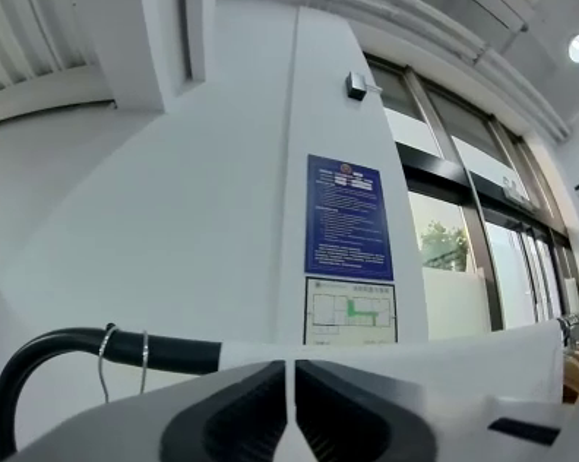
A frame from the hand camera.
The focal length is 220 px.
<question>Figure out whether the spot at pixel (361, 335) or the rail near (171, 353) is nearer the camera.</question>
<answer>rail near (171, 353)</answer>
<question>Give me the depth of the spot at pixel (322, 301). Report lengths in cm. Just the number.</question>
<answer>58.2</answer>
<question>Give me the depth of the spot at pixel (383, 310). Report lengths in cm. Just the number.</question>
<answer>60.6</answer>
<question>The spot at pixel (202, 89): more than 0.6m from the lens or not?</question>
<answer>Yes</answer>
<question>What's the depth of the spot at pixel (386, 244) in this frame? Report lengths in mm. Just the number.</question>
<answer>706</answer>
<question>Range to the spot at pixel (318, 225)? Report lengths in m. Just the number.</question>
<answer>0.681</answer>
